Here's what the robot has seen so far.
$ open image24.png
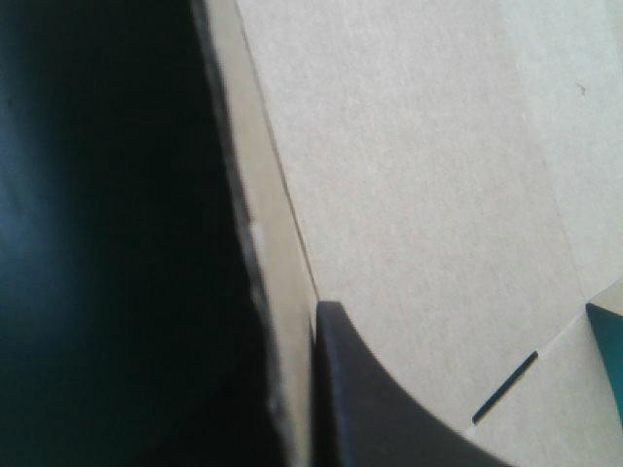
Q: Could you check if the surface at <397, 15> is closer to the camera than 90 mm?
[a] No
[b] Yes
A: a
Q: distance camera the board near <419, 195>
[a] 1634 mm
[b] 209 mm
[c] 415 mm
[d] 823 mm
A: b
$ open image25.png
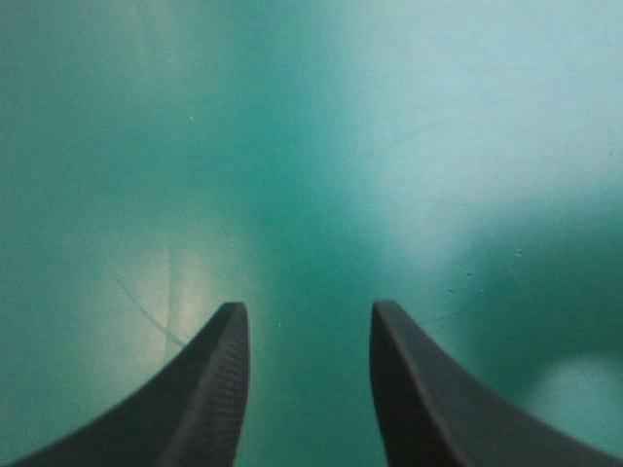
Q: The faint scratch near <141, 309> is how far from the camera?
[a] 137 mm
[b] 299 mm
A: b
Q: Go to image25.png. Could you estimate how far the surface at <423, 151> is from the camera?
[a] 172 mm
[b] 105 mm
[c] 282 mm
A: c
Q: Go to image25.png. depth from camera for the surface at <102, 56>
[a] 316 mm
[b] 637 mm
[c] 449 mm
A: a
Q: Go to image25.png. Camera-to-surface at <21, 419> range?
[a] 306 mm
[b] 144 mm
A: a
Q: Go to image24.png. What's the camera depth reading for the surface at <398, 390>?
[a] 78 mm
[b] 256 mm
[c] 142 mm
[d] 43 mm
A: a
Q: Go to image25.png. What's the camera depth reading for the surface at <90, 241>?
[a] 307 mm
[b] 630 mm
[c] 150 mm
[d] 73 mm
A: a
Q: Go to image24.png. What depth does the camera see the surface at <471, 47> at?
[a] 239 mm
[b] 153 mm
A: a
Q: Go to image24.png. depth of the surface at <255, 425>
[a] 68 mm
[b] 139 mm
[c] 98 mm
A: a
